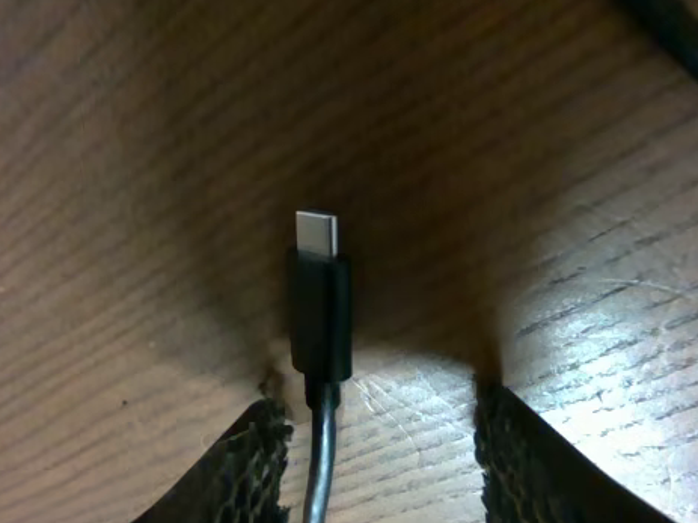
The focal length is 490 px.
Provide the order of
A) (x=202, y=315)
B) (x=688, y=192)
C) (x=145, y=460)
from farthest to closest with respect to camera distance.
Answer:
(x=145, y=460)
(x=202, y=315)
(x=688, y=192)

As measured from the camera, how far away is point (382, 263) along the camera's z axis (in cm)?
8.5

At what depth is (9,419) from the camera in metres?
0.117

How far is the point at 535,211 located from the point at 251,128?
0.048 meters

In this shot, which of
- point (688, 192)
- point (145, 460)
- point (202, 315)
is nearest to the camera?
point (688, 192)

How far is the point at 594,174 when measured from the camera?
7.4 cm

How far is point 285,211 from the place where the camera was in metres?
0.084

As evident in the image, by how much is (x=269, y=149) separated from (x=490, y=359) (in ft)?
0.179

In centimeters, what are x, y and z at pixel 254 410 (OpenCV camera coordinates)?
(-1.7, 2.7, 8.8)

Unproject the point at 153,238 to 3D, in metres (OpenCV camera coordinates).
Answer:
(-0.036, -0.004, 0.090)

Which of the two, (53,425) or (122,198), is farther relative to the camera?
(53,425)

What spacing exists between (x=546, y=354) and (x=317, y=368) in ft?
0.138

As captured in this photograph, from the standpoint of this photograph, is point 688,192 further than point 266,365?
No

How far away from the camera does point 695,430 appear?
91 millimetres

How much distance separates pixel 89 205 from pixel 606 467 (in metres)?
0.112

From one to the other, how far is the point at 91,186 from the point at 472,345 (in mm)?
74

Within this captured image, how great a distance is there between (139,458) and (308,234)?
0.242 feet

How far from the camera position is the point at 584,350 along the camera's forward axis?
0.087 m

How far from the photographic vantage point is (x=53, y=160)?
0.086 m

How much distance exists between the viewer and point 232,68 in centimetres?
7.5

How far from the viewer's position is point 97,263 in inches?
3.71

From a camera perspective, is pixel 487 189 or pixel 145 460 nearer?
pixel 487 189

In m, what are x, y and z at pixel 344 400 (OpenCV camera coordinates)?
(-0.001, 0.028, 0.100)
